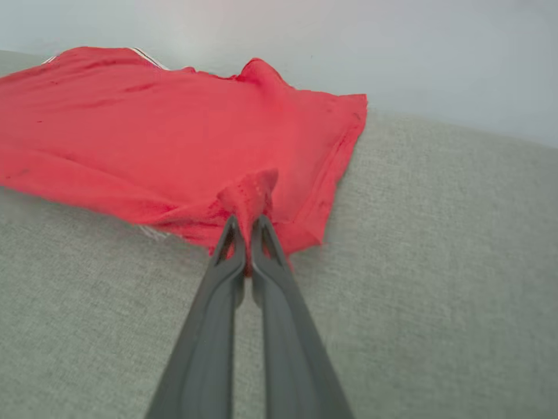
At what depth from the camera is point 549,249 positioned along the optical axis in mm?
209

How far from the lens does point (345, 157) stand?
0.791 ft

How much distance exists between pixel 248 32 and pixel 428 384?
475mm

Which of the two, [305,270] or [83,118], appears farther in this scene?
[83,118]

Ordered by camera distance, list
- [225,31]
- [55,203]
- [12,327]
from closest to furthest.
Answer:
[12,327], [55,203], [225,31]

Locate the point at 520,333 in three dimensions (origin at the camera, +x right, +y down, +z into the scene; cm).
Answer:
(13.6, 7.0, 17.0)

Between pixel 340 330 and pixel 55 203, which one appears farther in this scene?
pixel 55 203

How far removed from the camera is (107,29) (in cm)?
48.5

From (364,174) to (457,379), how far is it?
0.143 m

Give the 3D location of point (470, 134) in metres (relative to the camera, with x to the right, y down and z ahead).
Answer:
(0.186, -0.073, 0.295)

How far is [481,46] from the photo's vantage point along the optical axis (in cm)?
37.5

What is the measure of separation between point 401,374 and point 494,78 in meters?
0.423

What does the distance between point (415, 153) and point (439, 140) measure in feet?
0.130

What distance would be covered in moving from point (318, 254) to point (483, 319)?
0.324 feet

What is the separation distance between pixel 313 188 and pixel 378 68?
12.05 inches

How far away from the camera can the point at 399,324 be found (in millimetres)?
165

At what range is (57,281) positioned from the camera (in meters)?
0.158

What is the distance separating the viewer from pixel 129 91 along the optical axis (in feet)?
0.971

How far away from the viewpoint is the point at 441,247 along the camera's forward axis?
200 mm

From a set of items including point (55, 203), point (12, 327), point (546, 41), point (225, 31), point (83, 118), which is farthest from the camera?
point (225, 31)

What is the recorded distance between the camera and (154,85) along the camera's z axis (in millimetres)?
309

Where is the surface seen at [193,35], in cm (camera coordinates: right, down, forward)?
(-14.3, -29.2, 45.4)

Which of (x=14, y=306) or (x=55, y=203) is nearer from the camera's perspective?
(x=14, y=306)
